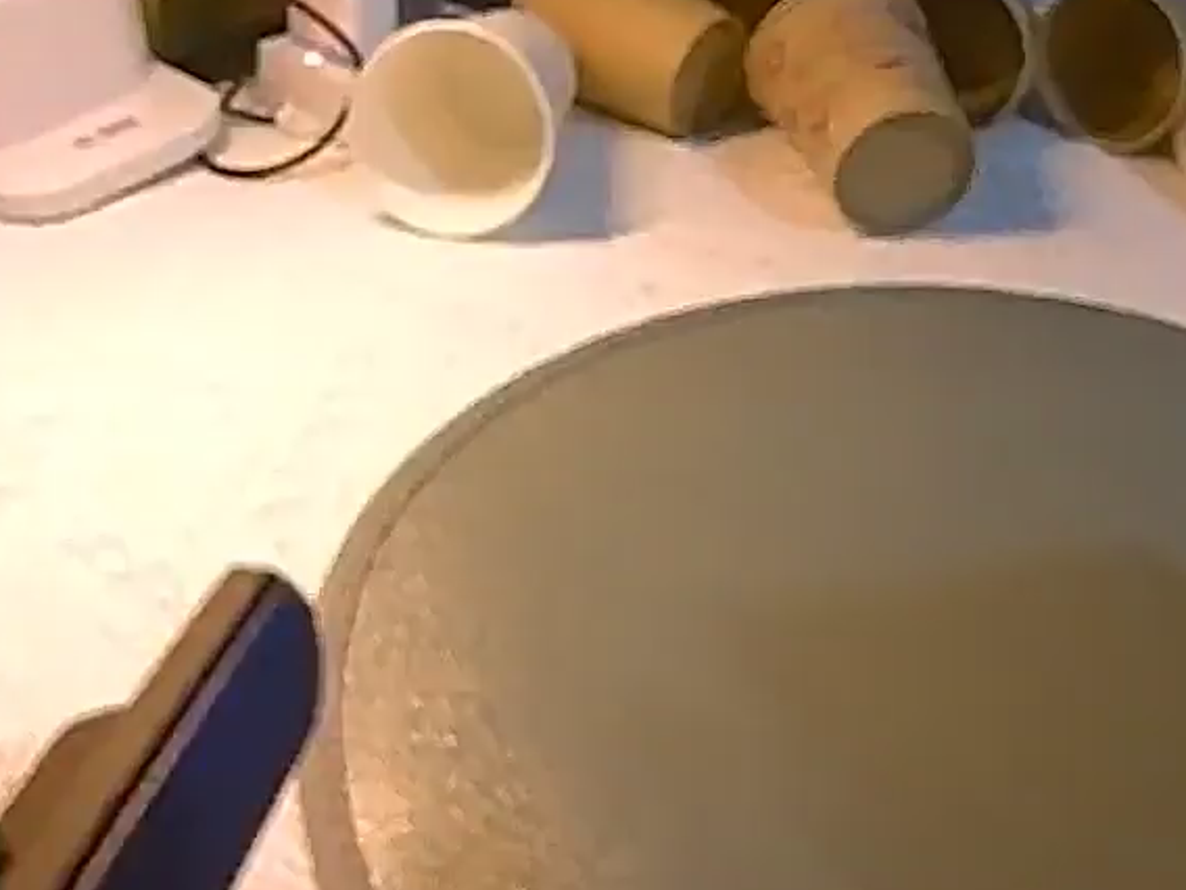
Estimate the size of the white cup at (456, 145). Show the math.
Actual size ≈ 7.4 cm
Opposite edges: (452, 19), (460, 241)
Size in pixels = √((460 − 452)² + (241 − 19)²) = 222 px
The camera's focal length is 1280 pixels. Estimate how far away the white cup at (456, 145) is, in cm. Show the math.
Depth = focal length × actual size / size in pixels = 1280 × 7.4 / 222 = 42.7 cm
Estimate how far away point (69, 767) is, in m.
0.077
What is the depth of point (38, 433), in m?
0.298
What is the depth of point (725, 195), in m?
0.472
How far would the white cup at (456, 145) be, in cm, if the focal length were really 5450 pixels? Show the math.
Depth = focal length × actual size / size in pixels = 5450 × 7.4 / 222 = 181.7 cm
